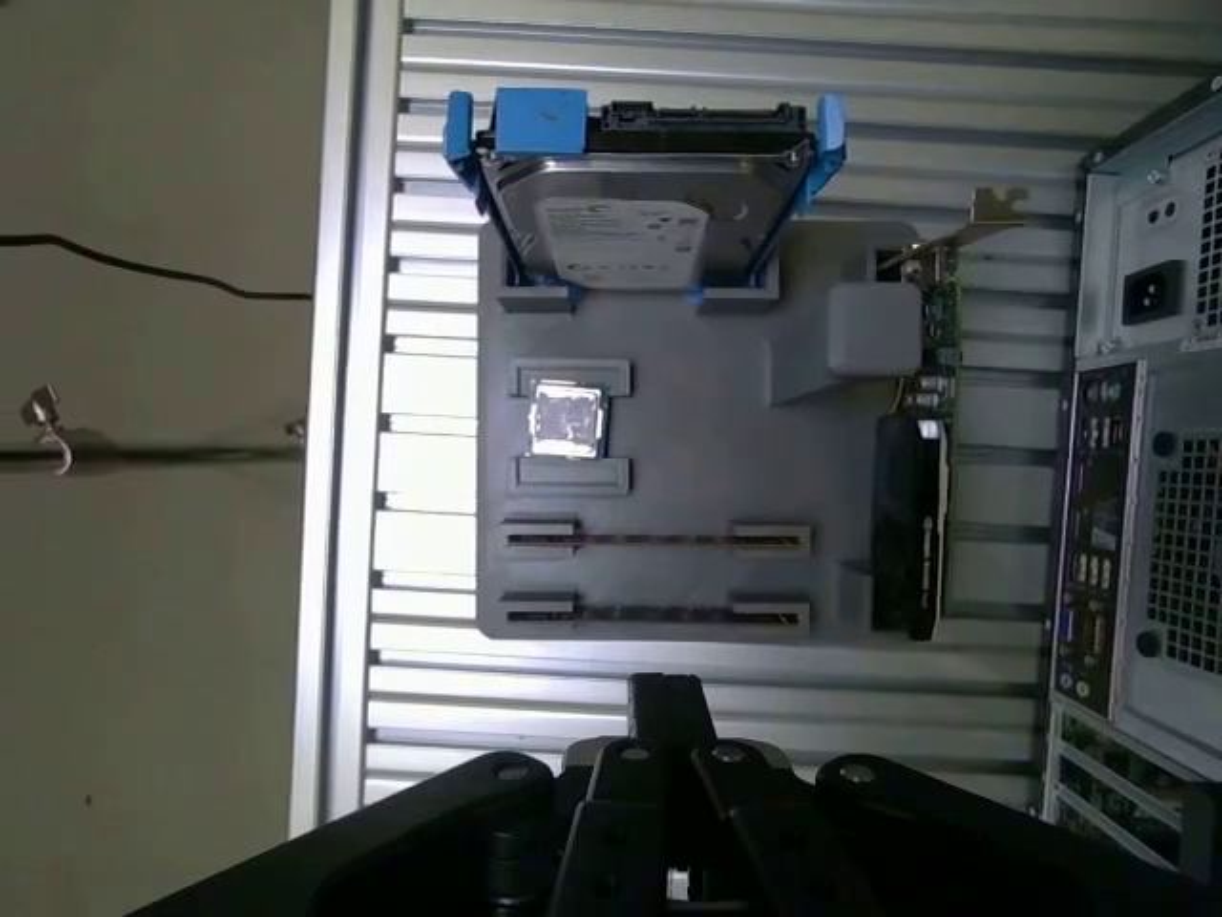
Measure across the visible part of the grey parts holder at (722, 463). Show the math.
Real size ~ 16.5 cm
Edge pixels: (693, 638), (696, 302)
Apparent size = sqrt((696 - 693)**2 + (638 - 302)**2) = 336 px
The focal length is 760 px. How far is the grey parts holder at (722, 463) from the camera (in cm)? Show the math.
Depth = focal length * real size / apparent size = 760 * 16.5 / 336 = 37.3 cm
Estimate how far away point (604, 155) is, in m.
0.222
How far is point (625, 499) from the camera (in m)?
0.371
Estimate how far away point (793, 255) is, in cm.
36.9
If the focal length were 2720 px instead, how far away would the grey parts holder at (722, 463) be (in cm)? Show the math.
Depth = focal length * real size / apparent size = 2720 * 16.5 / 336 = 133.6 cm
